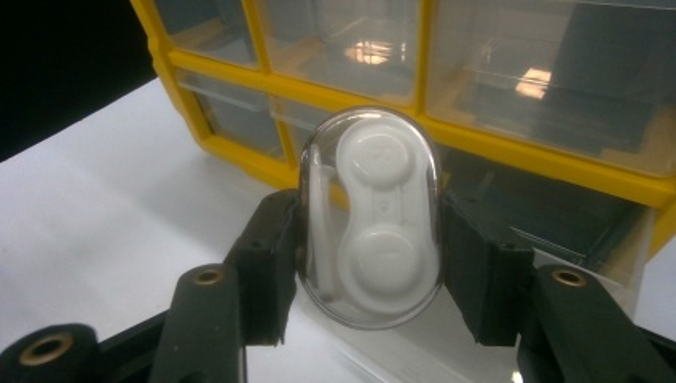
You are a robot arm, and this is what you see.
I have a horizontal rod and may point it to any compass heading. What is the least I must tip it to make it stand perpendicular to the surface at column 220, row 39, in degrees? about 38 deg
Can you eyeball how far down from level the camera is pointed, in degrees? about 46 deg
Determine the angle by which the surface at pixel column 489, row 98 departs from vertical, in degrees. about 4 deg
